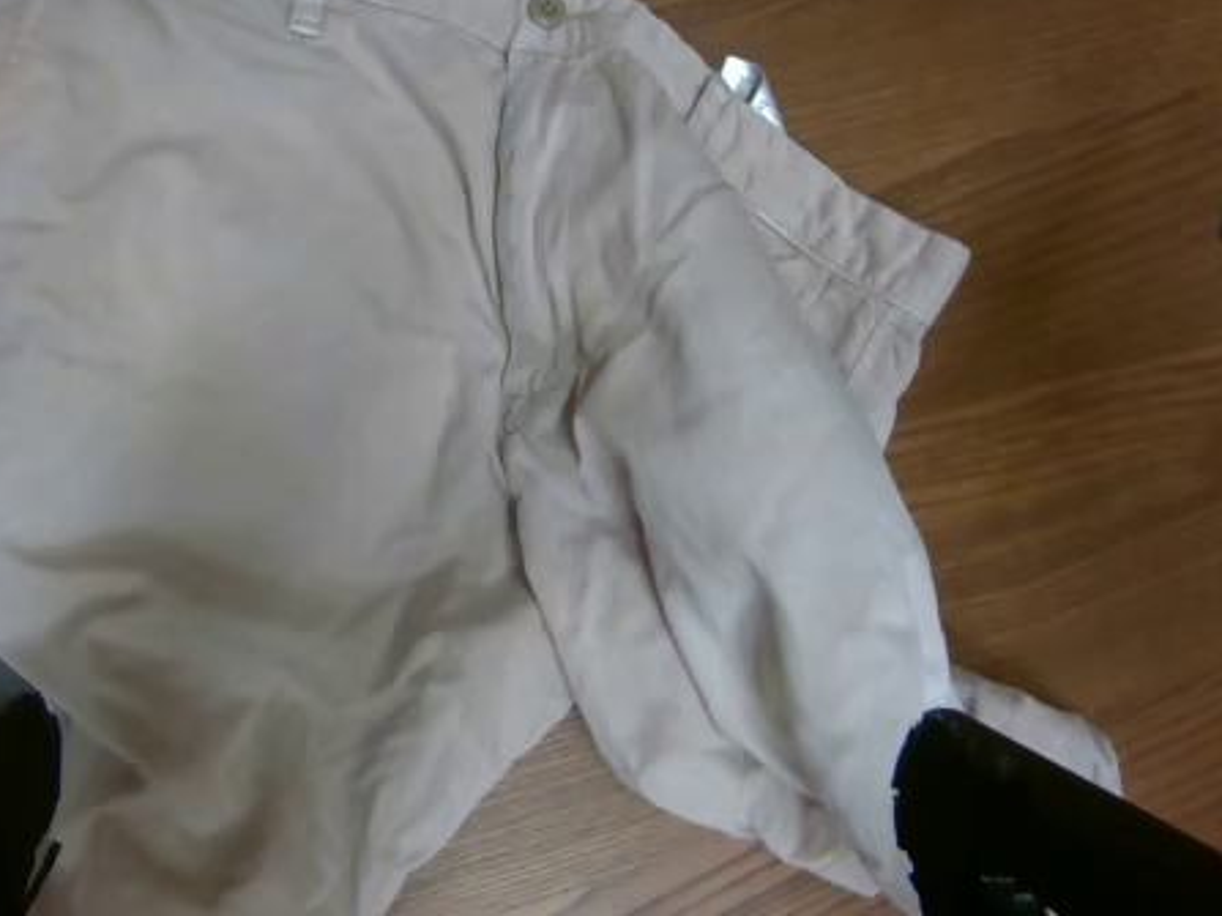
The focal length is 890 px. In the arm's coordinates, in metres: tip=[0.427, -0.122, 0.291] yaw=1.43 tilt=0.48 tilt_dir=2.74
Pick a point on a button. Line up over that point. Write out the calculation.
Button: at (545, 1)
Going straight down, the gripper lands at: (391, 507)
Gap right in the picture ≈ 0.068 m
Gap up in the picture ≈ 0.228 m
Picture right, in the arm's axes = (cos(yaw), sin(yaw)) = (cos(1.43), sin(1.43)) = (0.140, 0.990)
Picture up, in the arm's axes = (-sin(yaw), cos(yaw)) = (-0.990, 0.140)
Move = gap right × picture right + gap up × picture up = 0.068 × (0.140, 0.990) + 0.228 × (-0.990, 0.140) = (-0.216, 0.099) m
Target = tip + move = (0.427, -0.122) + (-0.216, 0.099) = (0.211, -0.023) m
Length of the move = √((-0.216)² + 0.099²) = 0.238 m
Lined up already (within 0.02 m)? 0.238 ≥ 0.02, so no
